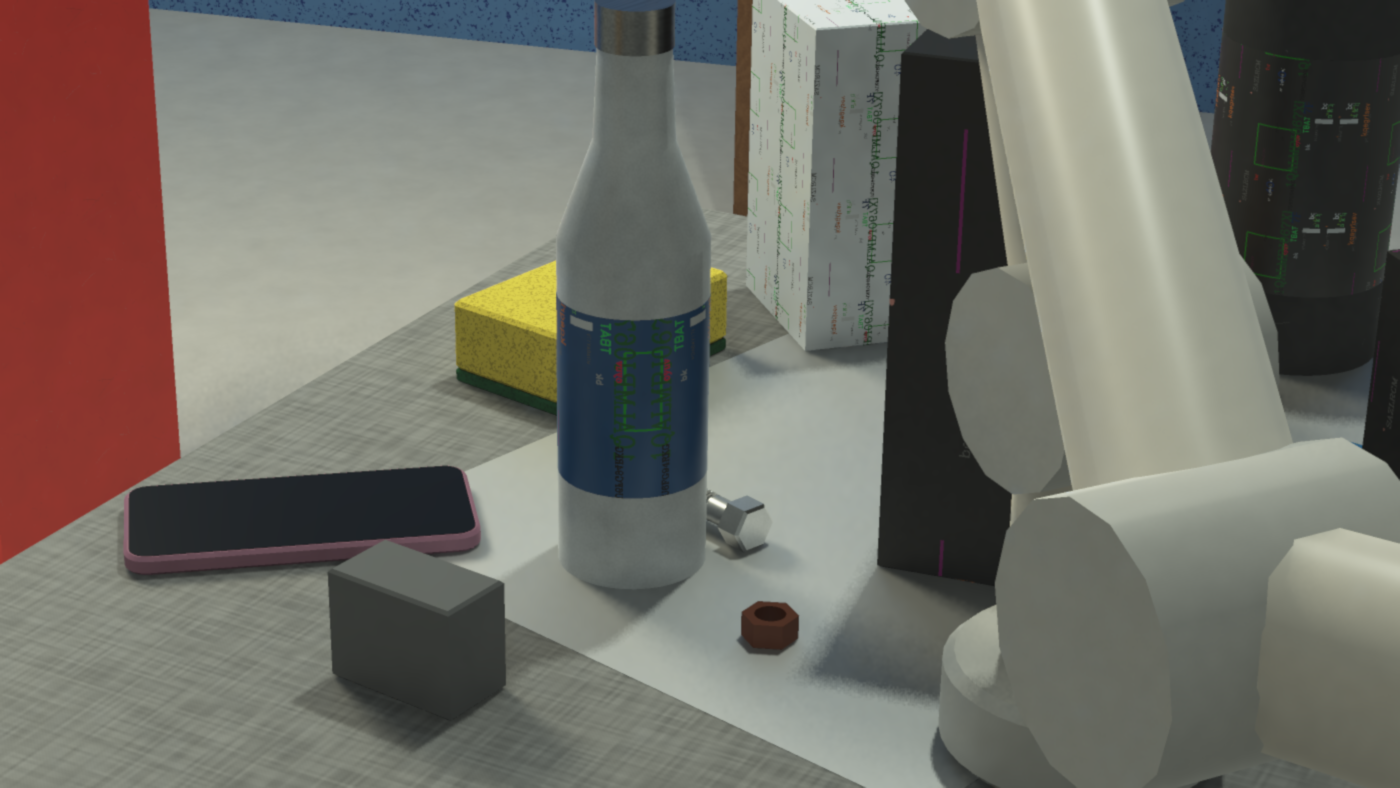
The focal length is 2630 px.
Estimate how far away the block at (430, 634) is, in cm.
95.6
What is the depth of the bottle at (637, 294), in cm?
100.8
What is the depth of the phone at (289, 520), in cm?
106.4
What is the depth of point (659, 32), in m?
0.969
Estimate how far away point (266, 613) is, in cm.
101.9
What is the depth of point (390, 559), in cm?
96.5
